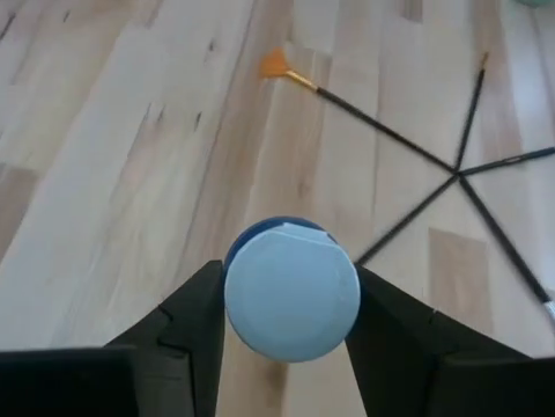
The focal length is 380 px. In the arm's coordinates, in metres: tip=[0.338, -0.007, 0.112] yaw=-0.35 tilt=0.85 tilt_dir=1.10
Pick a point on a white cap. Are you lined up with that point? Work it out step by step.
White cap: at (291, 287)
Going straight down, the gripper lands at: (293, 277)
Gap right in the image: about -0.008 m
Gap up in the image: about -0.011 m
Image right, in the arm's axes = (cos(yaw), sin(yaw)) = (cos(-0.35), sin(-0.35)) = (0.939, -0.343)
Image up, in the arm's axes = (-sin(yaw), cos(yaw)) = (0.343, 0.939)
Move = gap right * image right + gap up * image up = -0.008 * (0.939, -0.343) + (-0.011) * (0.343, 0.939) = (-0.011, -0.008) m
New position = tip + move = (0.338, -0.007) + (-0.011, -0.008) = (0.327, -0.015) m
Length of the move = sqrt((-0.011)^2 + (-0.008)^2) = 0.014 m
Lined up (within 0.02 m)? 0.014 < 0.02, so yes
